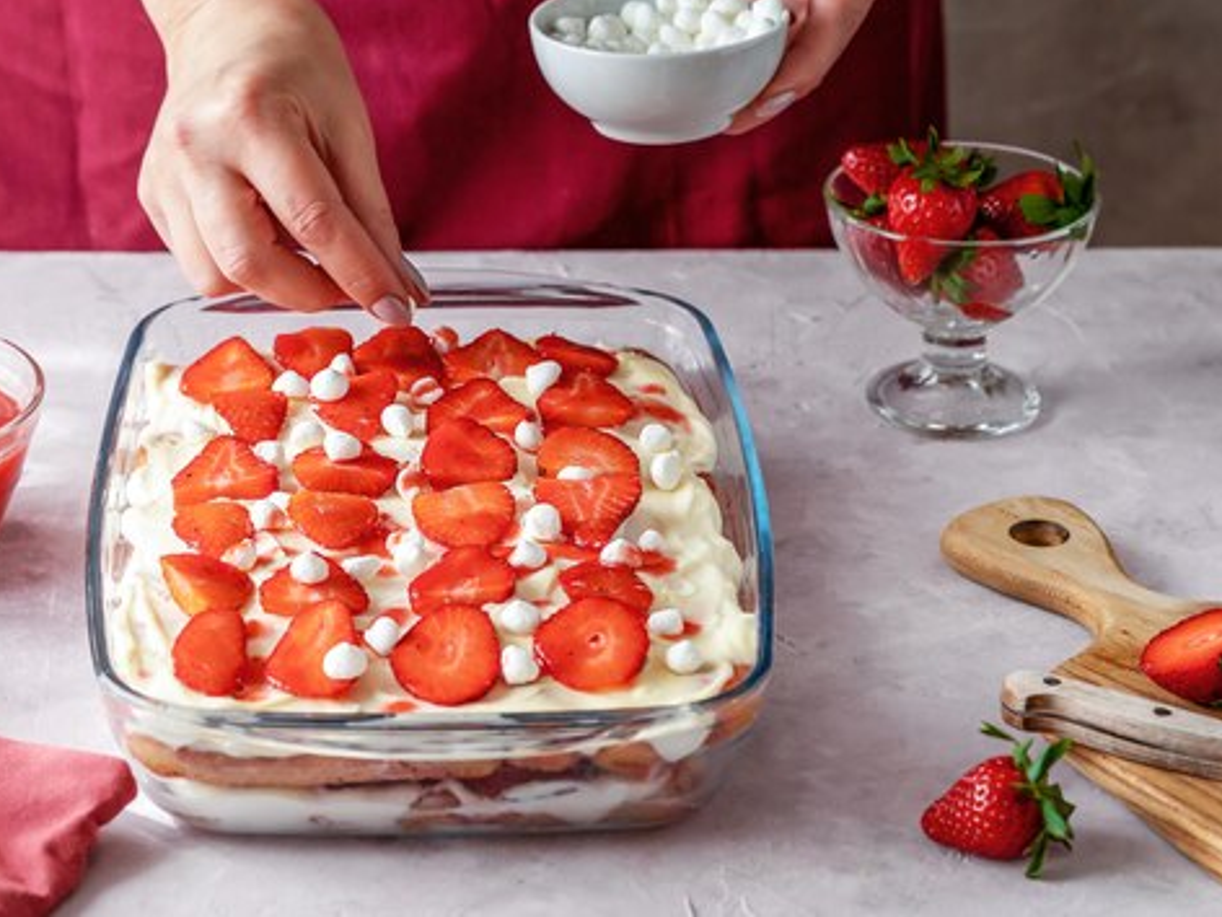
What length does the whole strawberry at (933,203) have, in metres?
I'd guess 0.06 metres.
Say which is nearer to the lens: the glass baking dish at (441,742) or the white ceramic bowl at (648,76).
The glass baking dish is nearer.
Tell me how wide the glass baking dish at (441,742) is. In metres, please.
I'd estimate 0.23 metres.
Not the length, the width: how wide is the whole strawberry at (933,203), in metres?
Just about 0.04 metres.
